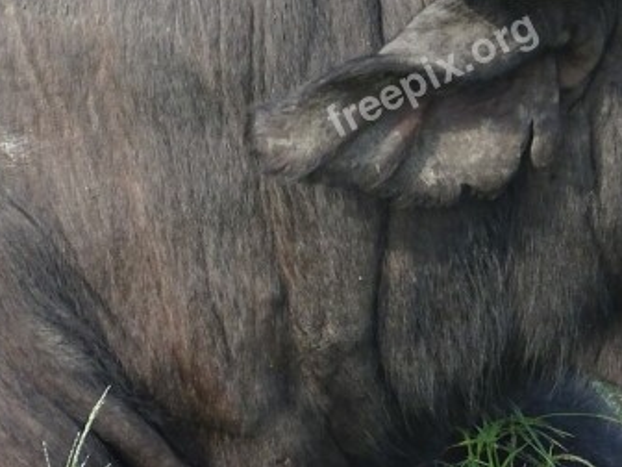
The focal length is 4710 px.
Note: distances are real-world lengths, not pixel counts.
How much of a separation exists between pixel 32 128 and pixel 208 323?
0.47 m

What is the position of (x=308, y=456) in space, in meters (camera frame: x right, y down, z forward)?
(0.00, 0.41, 8.62)

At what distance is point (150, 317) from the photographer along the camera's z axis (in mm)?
8270

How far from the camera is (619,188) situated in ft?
27.2

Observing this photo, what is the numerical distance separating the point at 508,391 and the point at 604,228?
1.63 feet

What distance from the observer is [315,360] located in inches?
332

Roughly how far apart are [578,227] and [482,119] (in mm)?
447

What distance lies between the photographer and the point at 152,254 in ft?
26.9

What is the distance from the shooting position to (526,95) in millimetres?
8028

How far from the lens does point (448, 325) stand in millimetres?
8400

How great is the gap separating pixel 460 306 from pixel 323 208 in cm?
35

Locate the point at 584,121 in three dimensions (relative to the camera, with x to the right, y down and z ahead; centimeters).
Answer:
(48, -20, 825)

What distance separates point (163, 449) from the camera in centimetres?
834

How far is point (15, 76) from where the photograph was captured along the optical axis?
8.14 metres

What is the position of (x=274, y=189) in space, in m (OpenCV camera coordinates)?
(-0.06, -0.08, 8.20)

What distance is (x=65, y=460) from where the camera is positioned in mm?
8010

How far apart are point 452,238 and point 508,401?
0.94m

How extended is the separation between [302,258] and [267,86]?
31cm
